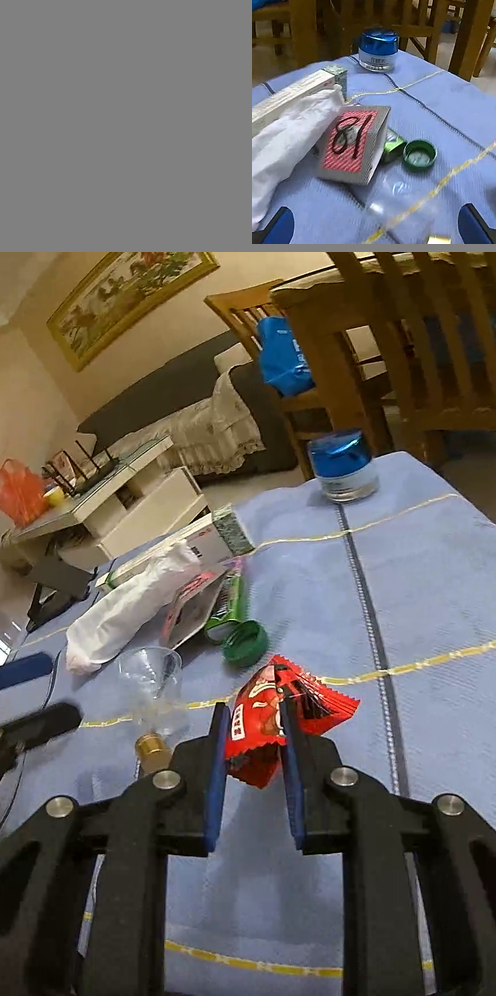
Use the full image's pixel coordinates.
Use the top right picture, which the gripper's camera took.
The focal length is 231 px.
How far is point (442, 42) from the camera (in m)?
1.78
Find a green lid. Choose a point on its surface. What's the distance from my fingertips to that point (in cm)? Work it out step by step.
Where the fingertips would meet: pixel (374, 206), depth ≈ 13.1 cm
Green lid: pixel (420, 154), depth ≈ 23.5 cm
Ahead = object depth - fingertip depth = 23.5 - 13.1 = 10.4 cm
Right of the fingertips ≈ 4.7 cm
Down from the fingertips ≈ -2.7 cm
Total distance = sqrt(ahead^2 + right^2 + down^2) = sqrt(10.4^2 + 4.7^2 + (-2.7)^2) = 11.7 cm
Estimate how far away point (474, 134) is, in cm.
27.6
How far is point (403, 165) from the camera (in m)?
0.23
